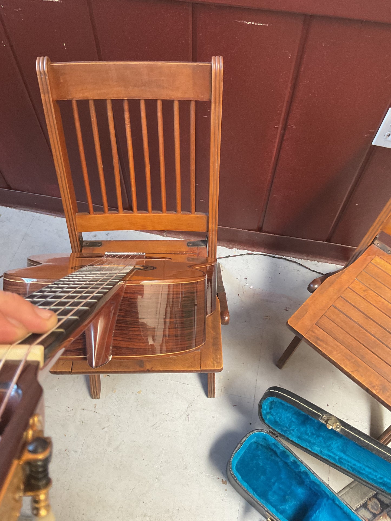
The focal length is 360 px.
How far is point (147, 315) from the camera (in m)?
0.689
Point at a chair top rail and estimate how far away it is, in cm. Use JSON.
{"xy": [130, 80], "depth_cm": 76.3}
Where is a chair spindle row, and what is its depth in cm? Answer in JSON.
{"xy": [131, 156], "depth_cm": 86.6}
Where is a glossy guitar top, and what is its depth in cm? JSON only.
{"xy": [143, 305], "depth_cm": 68.3}
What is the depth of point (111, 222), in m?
0.950
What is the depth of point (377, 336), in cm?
84.4
